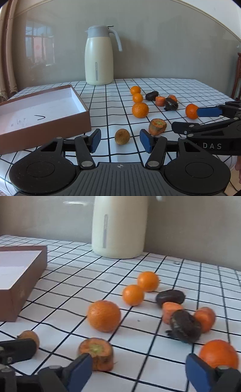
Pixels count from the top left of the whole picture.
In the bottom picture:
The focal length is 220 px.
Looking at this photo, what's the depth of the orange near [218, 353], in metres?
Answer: Roughly 0.185 metres.
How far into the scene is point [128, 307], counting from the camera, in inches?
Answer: Roughly 12.7 inches.
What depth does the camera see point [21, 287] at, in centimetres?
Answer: It's 29.4 centimetres away.
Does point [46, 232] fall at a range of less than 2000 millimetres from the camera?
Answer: yes
